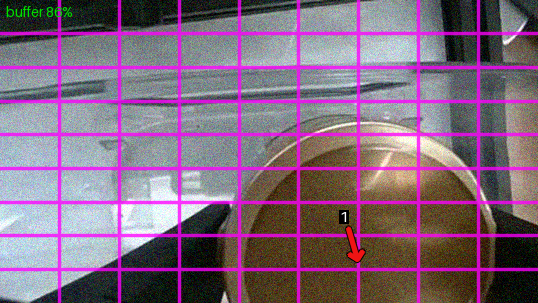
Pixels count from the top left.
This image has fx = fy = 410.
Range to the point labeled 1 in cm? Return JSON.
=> {"estimate_cm": 8.3}
